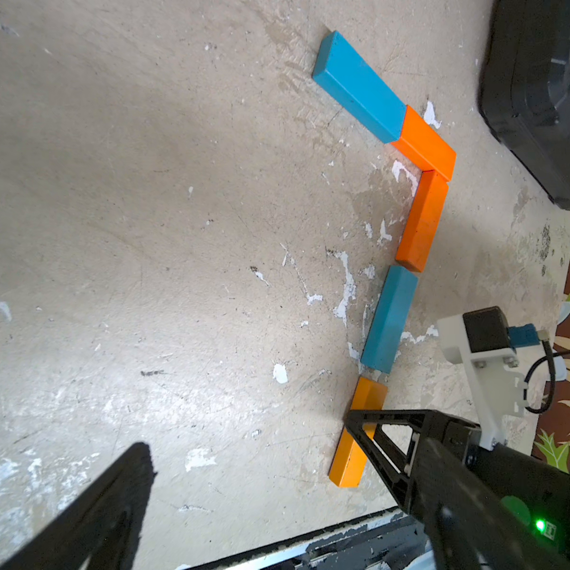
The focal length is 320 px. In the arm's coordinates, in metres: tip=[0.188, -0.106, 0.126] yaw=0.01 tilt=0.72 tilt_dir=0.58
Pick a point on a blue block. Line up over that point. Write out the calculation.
Blue block: pixel (388, 321)
Spot straight below the gripper: (170, 353)
Gap right in the picture ~ 0.187 m
Gap up in the picture ~ -0.006 m, ignoring height (the point only appears above the landing spot because of the viewpoint)
Picture right, in the arm's axes = (cos(yaw), sin(yaw)) = (cos(0.01), sin(0.01)) = (1.000, 0.010)
Picture up, in the arm's axes = (-sin(yaw), cos(yaw)) = (-0.010, 1.000)
Move = gap right * picture right + gap up * picture up = 0.187 * (1.000, 0.010) + (-0.006) * (-0.010, 1.000) = (0.187, -0.004) m
Goal = tip + move = (0.188, -0.106) + (0.187, -0.004) = (0.375, -0.110) m
Length of the move = sqrt(0.187**2 + (-0.004)**2) = 0.187 m
Lined up before the move (within 0.02 m)? 0.187 >= 0.02, so no
